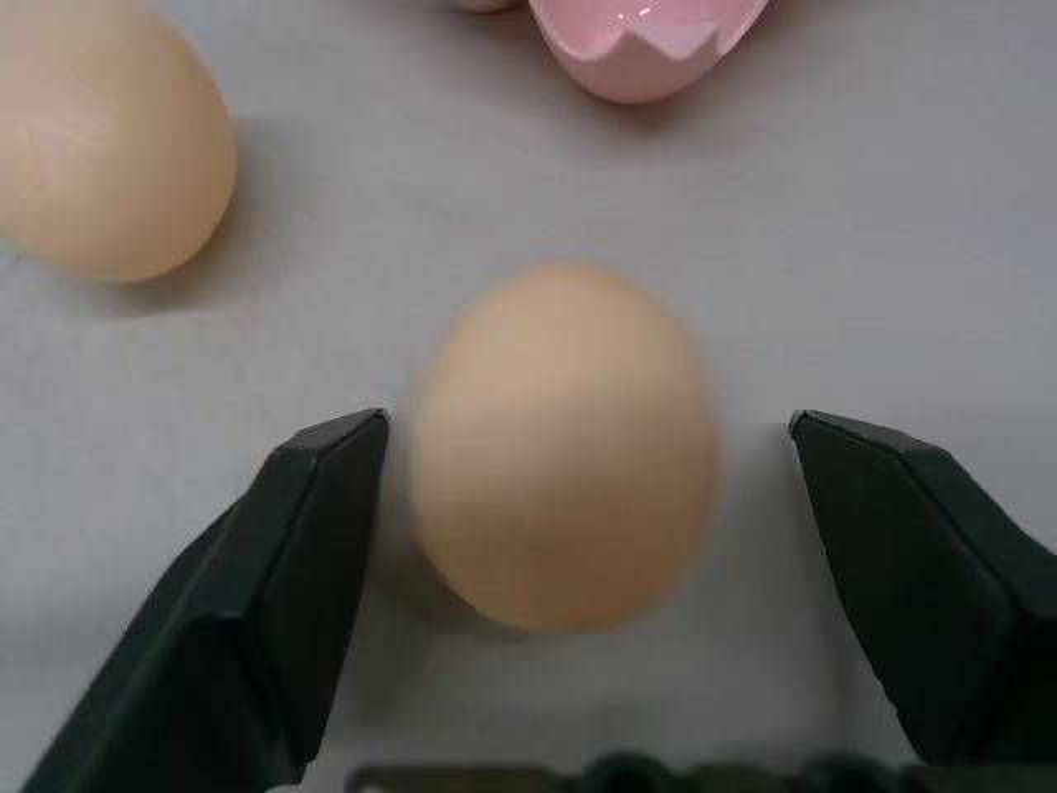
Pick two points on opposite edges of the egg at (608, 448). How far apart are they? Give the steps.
True size ≈ 4.1 cm
Opposite edges: (408, 448), (717, 448)
Size in the image = 717 − 408 = 309 px
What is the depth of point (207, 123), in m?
0.099
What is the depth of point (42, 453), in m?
0.097
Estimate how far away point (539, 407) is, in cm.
7.9
